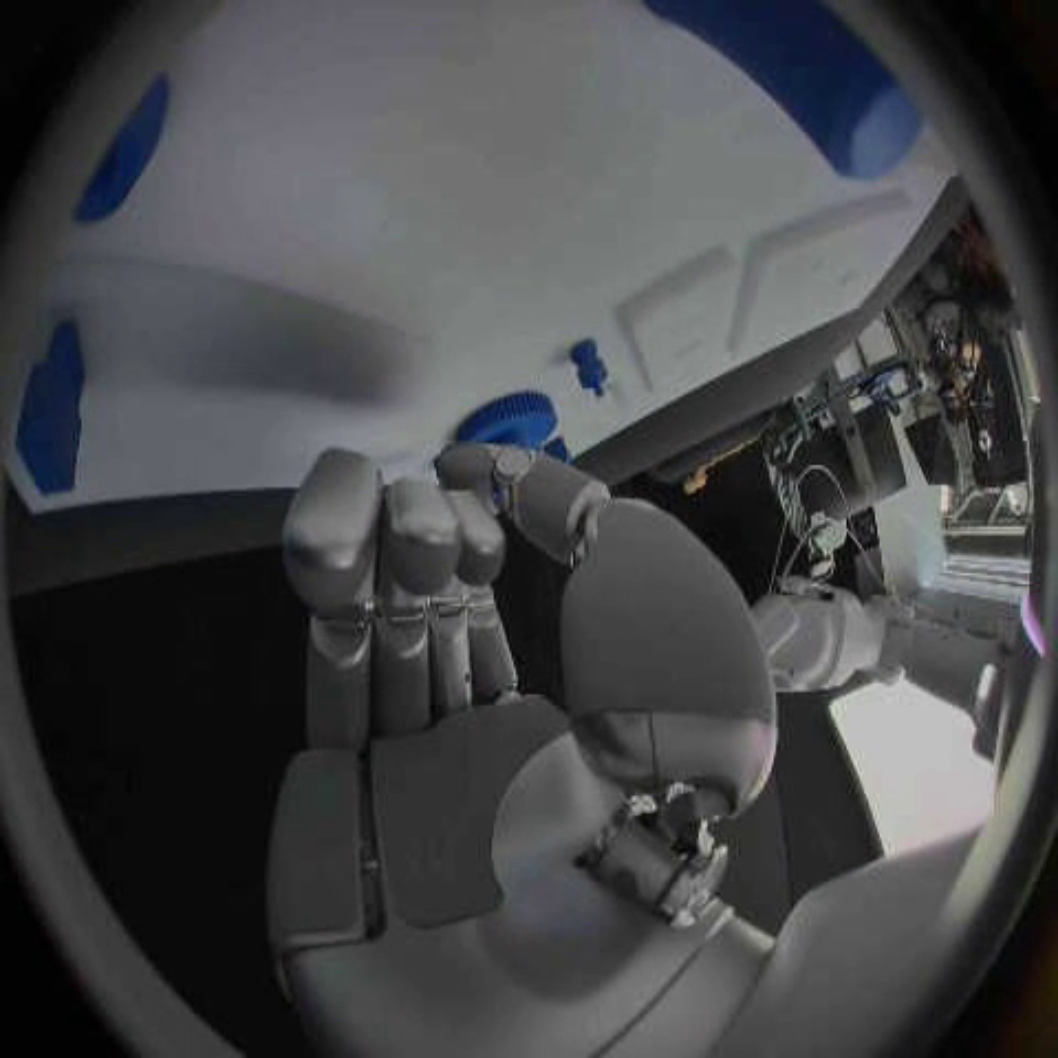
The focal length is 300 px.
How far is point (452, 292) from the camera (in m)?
0.076
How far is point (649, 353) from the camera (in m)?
0.135
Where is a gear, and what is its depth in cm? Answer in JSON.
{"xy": [512, 422], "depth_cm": 14.2}
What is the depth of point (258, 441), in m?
0.091
